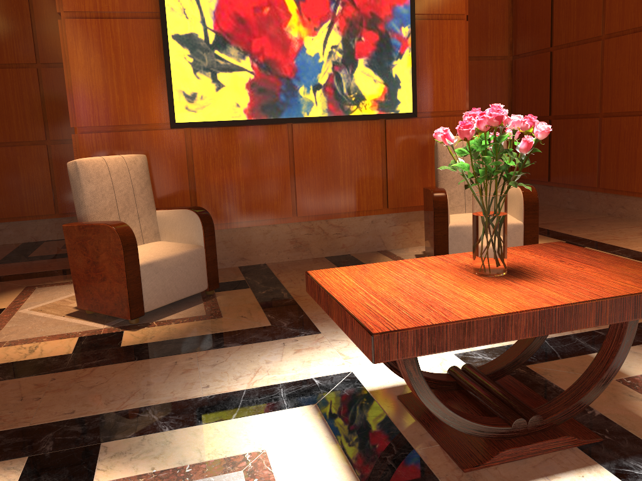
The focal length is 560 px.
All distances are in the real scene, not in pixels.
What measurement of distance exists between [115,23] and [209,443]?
3.18 metres

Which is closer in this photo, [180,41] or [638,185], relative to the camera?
[180,41]

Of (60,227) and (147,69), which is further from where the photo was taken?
(60,227)

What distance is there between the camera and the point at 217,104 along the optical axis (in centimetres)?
420

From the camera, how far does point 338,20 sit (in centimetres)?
435

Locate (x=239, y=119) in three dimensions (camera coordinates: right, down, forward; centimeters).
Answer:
(-63, -75, 425)

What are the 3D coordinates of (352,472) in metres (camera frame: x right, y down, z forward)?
(0.10, 0.80, 1.75)

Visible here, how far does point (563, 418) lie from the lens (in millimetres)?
1859

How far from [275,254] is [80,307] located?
63.8 inches

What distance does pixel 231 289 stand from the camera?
3861 mm

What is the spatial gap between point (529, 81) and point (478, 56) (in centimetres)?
72

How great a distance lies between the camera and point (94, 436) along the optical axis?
2.04 meters

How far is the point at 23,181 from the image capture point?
19.5 ft

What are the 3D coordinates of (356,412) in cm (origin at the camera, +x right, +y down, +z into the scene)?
(14, 74, 212)

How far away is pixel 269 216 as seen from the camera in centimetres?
449

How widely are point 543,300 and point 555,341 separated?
1.19m

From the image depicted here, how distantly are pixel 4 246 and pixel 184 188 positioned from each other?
2876 mm

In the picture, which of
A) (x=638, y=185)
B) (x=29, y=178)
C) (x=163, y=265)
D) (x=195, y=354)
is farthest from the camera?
(x=29, y=178)

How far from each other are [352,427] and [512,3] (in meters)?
6.74

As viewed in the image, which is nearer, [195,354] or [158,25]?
[195,354]

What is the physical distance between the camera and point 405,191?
4780 millimetres

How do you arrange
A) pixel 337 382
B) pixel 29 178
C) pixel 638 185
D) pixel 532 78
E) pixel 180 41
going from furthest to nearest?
pixel 532 78
pixel 29 178
pixel 638 185
pixel 180 41
pixel 337 382

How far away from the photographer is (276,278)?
4.10m
